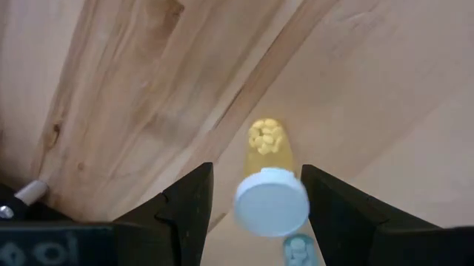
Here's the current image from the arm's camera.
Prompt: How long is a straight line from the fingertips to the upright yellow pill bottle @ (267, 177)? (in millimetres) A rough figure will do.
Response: 27

